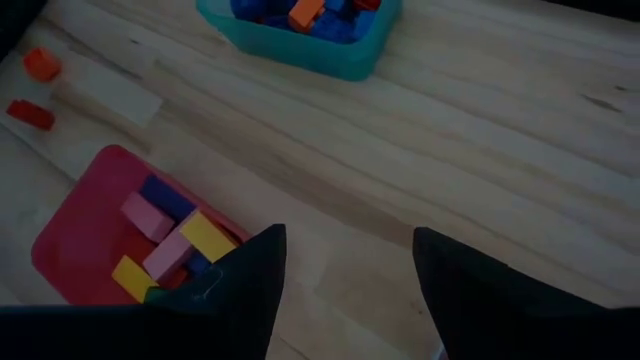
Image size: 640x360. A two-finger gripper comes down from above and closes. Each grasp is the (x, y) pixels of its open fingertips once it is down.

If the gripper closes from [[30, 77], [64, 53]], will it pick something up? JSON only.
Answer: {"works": true}

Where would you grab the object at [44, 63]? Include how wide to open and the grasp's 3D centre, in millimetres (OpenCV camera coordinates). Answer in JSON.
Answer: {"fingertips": [[34, 87], [61, 50]], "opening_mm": 61, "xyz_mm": [-376, -155, 440]}

